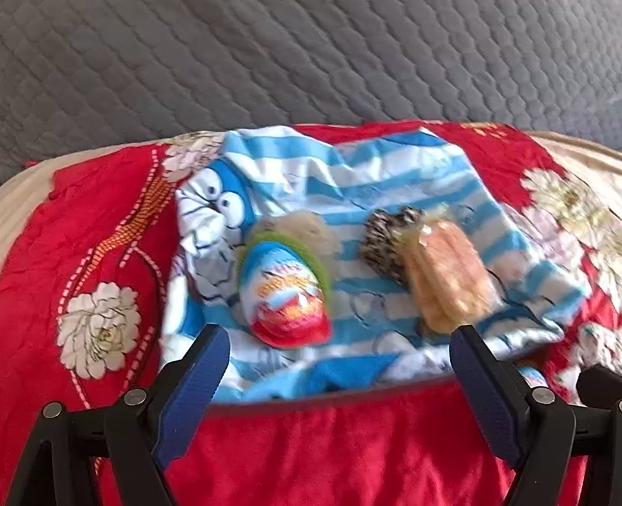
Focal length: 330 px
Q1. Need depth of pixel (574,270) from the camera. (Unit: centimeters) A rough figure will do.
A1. 27 cm

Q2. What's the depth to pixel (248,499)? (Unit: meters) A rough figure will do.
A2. 0.16 m

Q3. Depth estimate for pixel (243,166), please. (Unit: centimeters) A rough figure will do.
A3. 29 cm

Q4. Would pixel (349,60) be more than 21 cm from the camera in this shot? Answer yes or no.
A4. yes

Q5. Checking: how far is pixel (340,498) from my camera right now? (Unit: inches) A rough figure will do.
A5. 6 in

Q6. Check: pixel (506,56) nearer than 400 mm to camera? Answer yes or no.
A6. no

